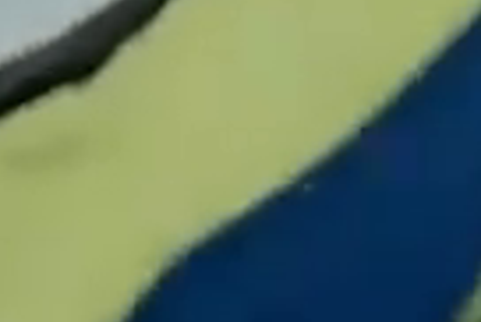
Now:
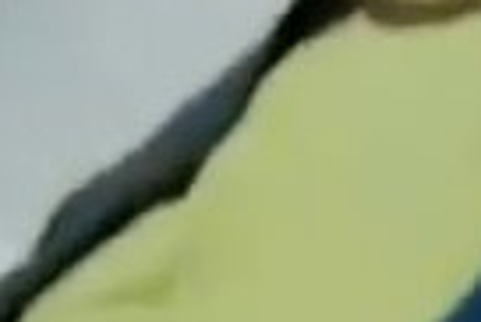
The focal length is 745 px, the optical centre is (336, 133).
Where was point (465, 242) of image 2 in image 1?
[305, 139]
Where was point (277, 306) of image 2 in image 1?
[144, 174]
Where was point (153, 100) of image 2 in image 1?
[77, 0]
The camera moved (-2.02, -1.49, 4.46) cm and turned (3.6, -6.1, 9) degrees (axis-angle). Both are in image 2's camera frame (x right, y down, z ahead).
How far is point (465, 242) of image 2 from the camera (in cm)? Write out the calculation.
Same point in image 1: (305, 139)
Lens distortion: small
Corrected for the turn = (305, 139) rotated by (-3.6, 6.1, -9) degrees = (389, 184)
Parallax in x = 389 − 465 = -76 px
Pixels from centre = 389 − 336 = 53 px
Depth = (focal length × move right − pixels from centre × move ahead) / parallax = (745 × (-2.02) − 53 × 4.46) / (-76) = (-1504.9 − 236.38) / (-76) = -1741.28 / (-76) = 22.9 cm
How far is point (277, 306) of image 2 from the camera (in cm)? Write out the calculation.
Same point in image 1: (144, 174)
Lens distortion: small
Corrected for the turn = (144, 174) rotated by (-3.6, 6.1, -9) degrees = (238, 243)
Parallax in y = 243 − 306 = -63 px
Pixels from centre = 243 − 133 = 110 px
Depth = (focal length × move down − pixels from centre × move ahead) / parallax = (745 × (-1.49) − 110 × 4.46) / (-63) = (-1110.05 − 490.6) / (-63) = -1600.65 / (-63) = 25.4 cm
